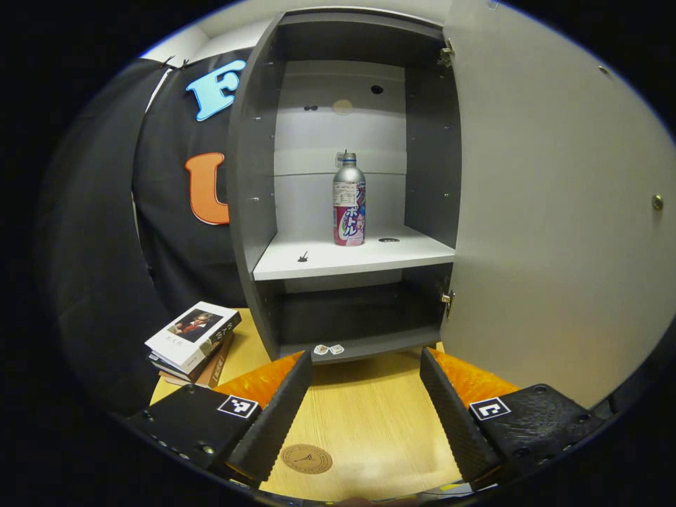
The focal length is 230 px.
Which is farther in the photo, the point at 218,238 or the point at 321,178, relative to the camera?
the point at 218,238

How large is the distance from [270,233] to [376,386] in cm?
46.4

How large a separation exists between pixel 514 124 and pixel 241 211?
38.6 centimetres

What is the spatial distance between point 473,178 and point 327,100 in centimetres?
44.9

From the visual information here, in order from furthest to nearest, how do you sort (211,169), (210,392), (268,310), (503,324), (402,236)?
(211,169) → (402,236) → (268,310) → (503,324) → (210,392)

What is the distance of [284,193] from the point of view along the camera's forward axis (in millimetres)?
544

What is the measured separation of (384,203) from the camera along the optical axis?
0.576 metres

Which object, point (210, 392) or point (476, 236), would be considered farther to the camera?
point (476, 236)

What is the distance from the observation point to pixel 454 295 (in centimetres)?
37.2

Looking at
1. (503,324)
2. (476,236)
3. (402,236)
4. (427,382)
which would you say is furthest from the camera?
(402,236)

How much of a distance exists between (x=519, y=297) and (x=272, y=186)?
549 mm

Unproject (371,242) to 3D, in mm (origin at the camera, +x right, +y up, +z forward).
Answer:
(67, 25, 448)

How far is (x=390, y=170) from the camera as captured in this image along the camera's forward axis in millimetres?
545

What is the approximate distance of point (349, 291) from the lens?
2.052 feet

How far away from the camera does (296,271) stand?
0.322 meters

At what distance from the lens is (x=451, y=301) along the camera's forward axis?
381 millimetres

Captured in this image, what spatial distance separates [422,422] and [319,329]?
0.330m

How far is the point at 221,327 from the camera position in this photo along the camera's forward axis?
1.636 ft

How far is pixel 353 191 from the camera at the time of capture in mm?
386

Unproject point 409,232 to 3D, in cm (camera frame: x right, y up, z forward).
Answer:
(17.0, 5.7, 51.6)

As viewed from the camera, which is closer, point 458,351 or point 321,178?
point 458,351

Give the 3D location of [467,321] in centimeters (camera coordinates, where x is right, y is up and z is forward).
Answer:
(22.3, -13.7, 33.0)

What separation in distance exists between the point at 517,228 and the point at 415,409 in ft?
1.478
